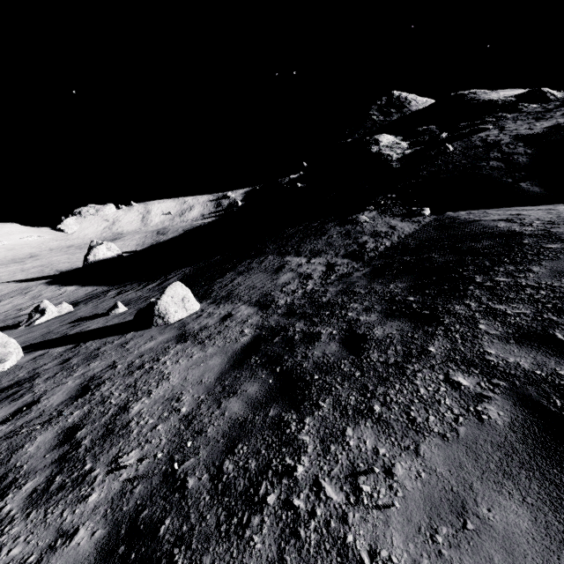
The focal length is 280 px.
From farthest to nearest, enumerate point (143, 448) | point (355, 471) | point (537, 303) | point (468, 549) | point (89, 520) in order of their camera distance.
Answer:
point (537, 303) > point (143, 448) > point (89, 520) > point (355, 471) > point (468, 549)

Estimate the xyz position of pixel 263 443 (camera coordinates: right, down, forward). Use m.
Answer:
(-0.18, 1.57, 2.73)

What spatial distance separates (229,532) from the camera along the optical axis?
2012 millimetres

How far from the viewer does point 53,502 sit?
2801 millimetres

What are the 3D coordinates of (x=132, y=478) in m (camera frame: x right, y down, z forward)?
(-1.52, 2.00, 2.87)

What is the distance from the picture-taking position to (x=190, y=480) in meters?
2.60

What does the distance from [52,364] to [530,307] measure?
31.9 ft

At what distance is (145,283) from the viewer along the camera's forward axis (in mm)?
20391

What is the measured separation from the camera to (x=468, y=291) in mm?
4367

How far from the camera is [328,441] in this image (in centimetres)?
250

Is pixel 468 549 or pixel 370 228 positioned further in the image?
pixel 370 228

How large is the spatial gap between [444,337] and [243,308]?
5.26 metres

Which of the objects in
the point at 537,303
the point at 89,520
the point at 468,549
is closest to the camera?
the point at 468,549

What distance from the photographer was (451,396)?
8.45ft

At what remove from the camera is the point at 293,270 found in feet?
32.6

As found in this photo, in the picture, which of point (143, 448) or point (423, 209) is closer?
point (143, 448)

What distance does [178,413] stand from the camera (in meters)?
3.74

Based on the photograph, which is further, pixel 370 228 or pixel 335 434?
pixel 370 228

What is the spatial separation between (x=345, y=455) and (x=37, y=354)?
9974mm

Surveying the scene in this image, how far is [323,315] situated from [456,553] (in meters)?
3.94

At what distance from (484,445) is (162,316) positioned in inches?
310

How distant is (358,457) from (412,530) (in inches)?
22.7

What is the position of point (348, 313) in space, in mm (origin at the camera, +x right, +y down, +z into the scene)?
(1210, 569, 5129)
